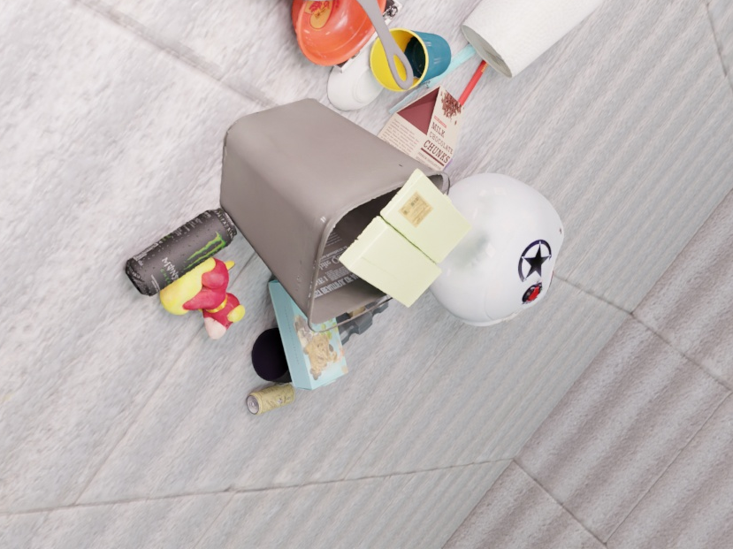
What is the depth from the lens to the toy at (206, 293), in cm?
108.2
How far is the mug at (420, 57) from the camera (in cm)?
105.7
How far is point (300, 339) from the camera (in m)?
1.20
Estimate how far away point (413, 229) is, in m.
0.94
